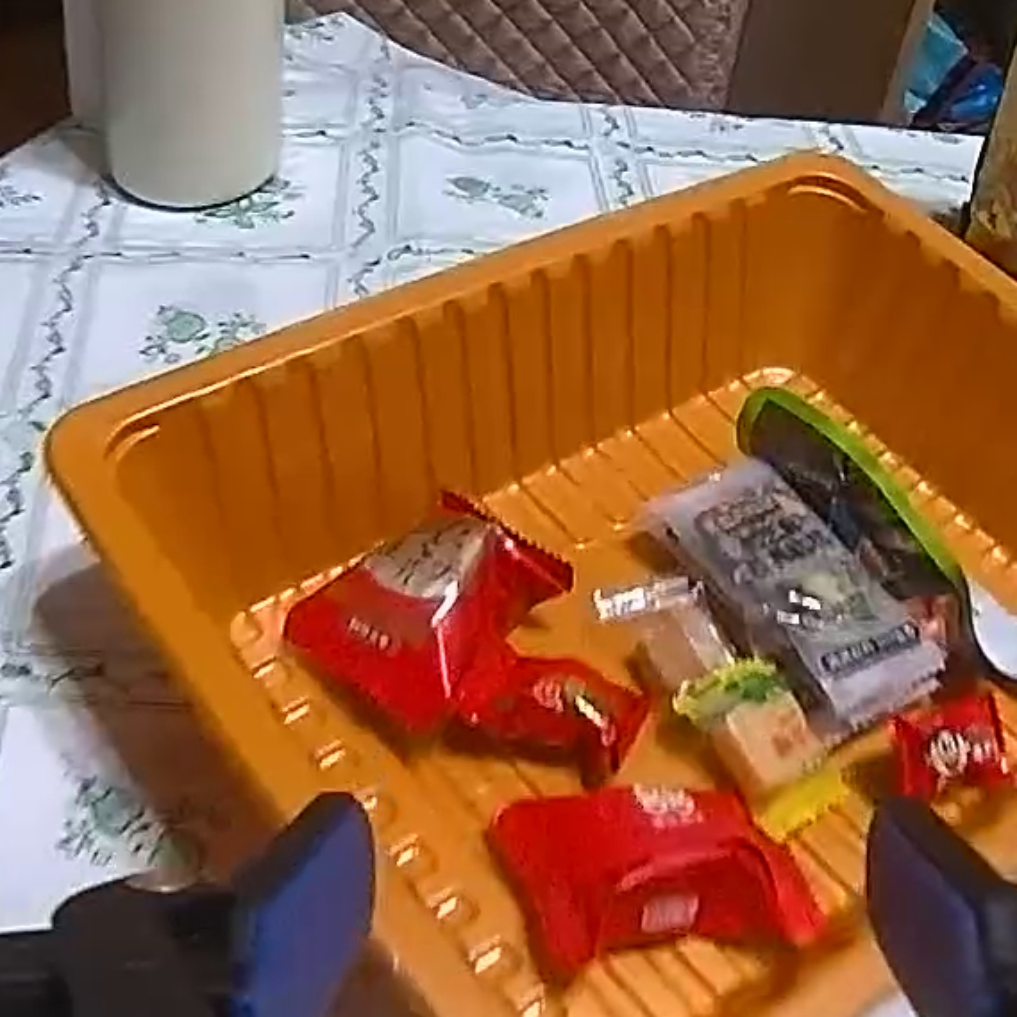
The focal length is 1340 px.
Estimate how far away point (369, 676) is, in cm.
32.1
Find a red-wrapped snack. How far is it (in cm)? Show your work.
Pixel: (406, 619)
Opposite edges: (346, 688), (499, 524)
Apparent size = sqrt((499 - 346)^2 + (688 - 524)^2) = 224 px
Actual size ≈ 5.7 cm
Distance from the camera = focal length * actual size / apparent size = 1340 * 5.7 / 224 = 34.1 cm
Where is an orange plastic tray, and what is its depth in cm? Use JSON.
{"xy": [565, 378], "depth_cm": 39.2}
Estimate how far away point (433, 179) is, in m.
0.494
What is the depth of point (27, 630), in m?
0.331
